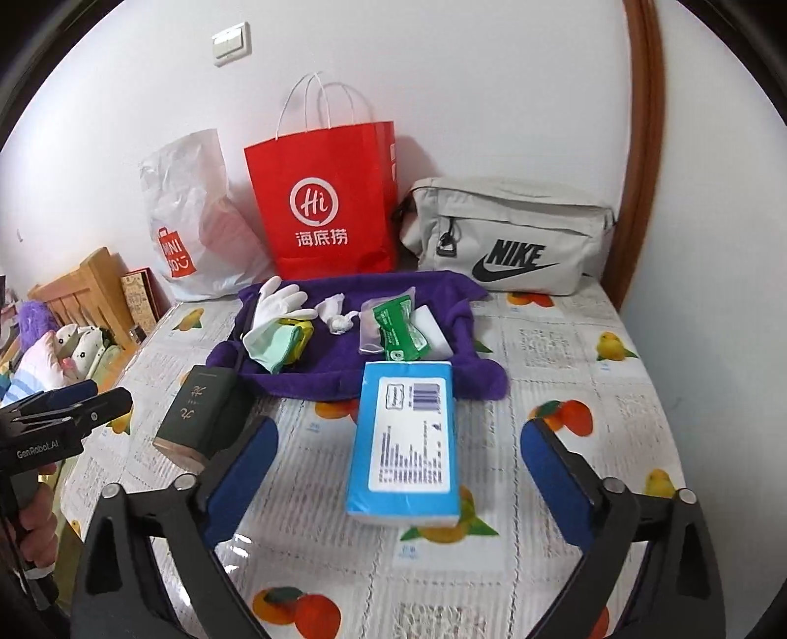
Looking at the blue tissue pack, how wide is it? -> To grasp the blue tissue pack, the gripper must open about 8.7 cm.
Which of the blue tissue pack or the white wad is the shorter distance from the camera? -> In this photo, of the blue tissue pack and the white wad, the one closer to the camera is the blue tissue pack.
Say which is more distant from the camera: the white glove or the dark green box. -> Given the white glove and the dark green box, the farther one from the lens is the white glove.
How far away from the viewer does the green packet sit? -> In this image, the depth of the green packet is roughly 36.4 cm.
